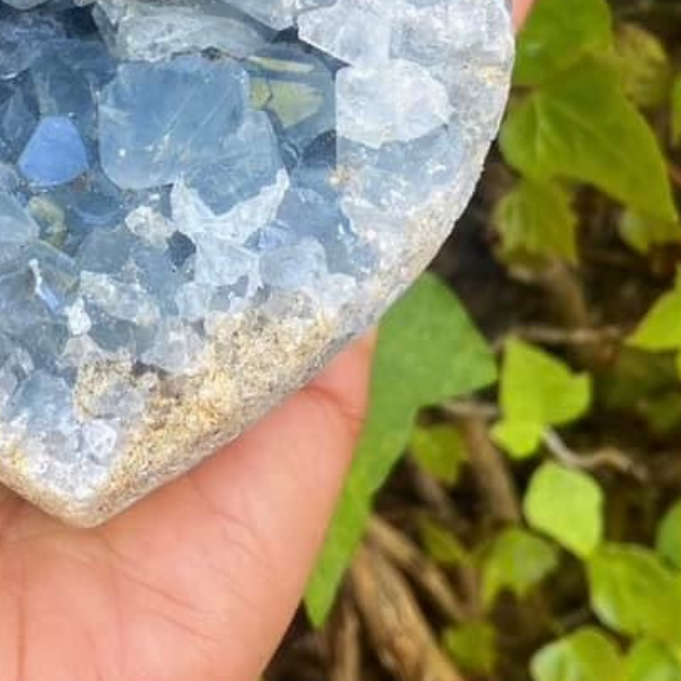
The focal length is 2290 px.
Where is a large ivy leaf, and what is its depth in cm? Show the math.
Position in the image: (397, 395)
Edge pixels: (310, 614), (454, 295)
Apparent size = √((454 - 310)² + (614 - 295)²) = 350 px
Actual size ≈ 5.5 cm
Depth = focal length · actual size / apparent size = 2290 · 5.5 / 350 = 36.0 cm
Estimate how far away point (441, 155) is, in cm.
28.7
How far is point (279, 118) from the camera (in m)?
0.293
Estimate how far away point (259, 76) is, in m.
0.294
